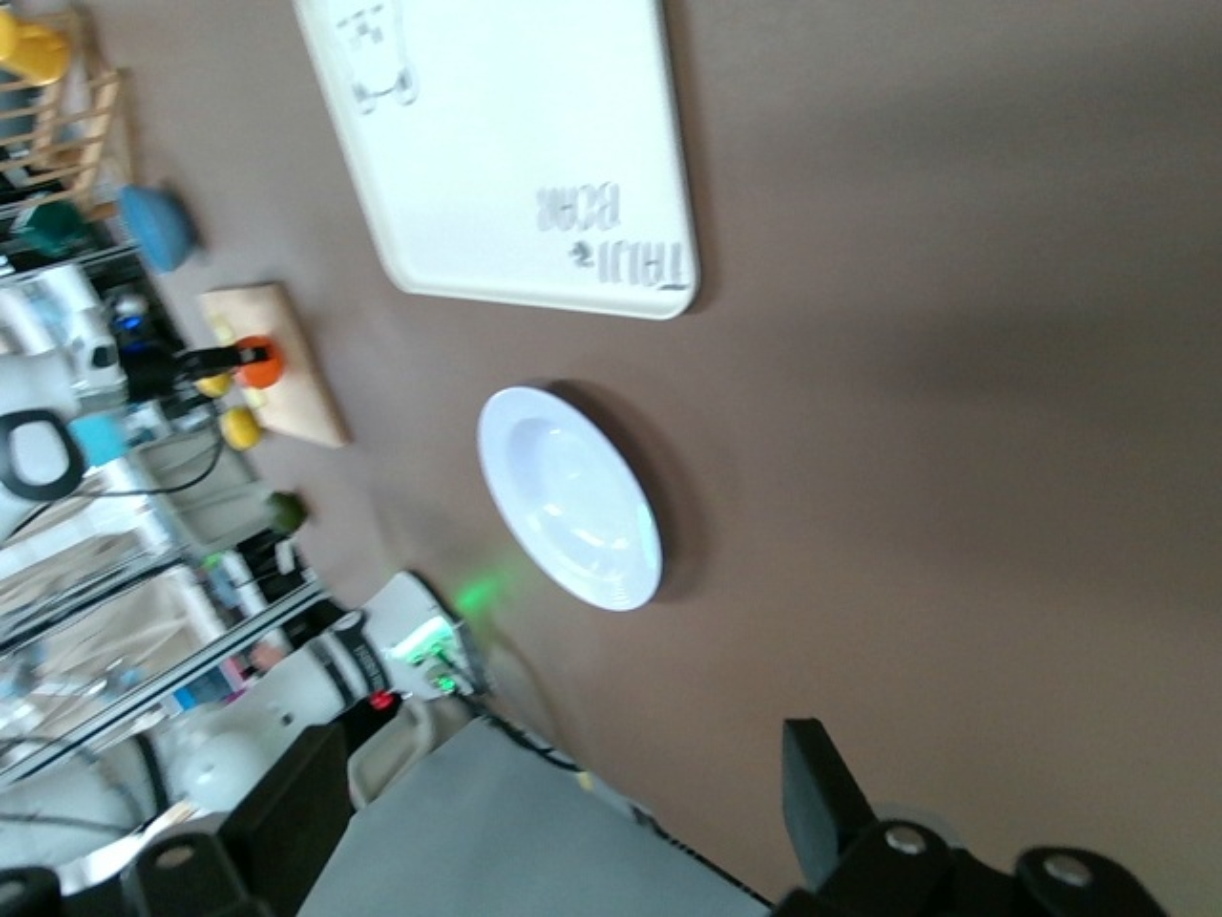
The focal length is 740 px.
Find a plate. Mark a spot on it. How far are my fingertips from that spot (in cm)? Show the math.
Where the fingertips would meet: at (566, 730), depth ≈ 16.4 cm
Plate: at (569, 501), depth ≈ 68.0 cm
Ahead = object depth - fingertip depth = 68.0 - 16.4 = 51.6 cm
Right of the fingertips ≈ -3.1 cm
Down from the fingertips ≈ -2.3 cm
Total distance = sqrt(ahead^2 + right^2 + down^2) = sqrt(51.6^2 + (-3.1)^2 + (-2.3)^2) = 51.7 cm
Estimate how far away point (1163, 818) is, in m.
0.41
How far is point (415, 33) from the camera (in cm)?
53.2
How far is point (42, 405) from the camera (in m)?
0.78
